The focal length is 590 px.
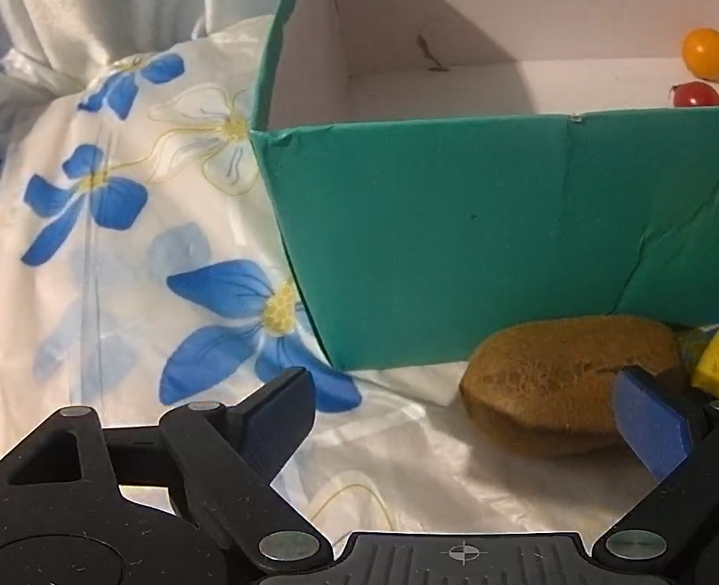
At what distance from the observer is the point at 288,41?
19.2cm

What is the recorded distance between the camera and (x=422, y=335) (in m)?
0.196

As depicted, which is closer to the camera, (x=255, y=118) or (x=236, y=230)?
(x=255, y=118)

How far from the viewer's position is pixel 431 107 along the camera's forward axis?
0.310 m

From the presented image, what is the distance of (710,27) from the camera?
295mm

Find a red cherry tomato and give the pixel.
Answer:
[697, 95]

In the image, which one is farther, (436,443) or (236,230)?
(236,230)

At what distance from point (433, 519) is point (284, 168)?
0.116m

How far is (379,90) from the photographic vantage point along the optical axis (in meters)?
0.327

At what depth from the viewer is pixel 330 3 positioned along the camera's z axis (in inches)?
11.19

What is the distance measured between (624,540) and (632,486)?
0.128 metres

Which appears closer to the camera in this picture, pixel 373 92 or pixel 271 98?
pixel 271 98

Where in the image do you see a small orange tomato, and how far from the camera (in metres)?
(706, 53), 0.277 metres

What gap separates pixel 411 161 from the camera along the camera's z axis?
138mm

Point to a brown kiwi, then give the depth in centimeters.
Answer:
[571,383], 16.5 centimeters

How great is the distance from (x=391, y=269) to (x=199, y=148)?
0.183 m

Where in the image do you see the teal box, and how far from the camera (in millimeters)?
(618, 217), 150 millimeters

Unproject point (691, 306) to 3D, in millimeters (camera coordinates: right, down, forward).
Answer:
(117, 7, 186)

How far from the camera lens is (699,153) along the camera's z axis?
130 mm

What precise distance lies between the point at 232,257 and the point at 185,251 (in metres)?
0.025

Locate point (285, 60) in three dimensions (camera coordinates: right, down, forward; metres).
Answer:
(-0.027, -0.076, 0.184)
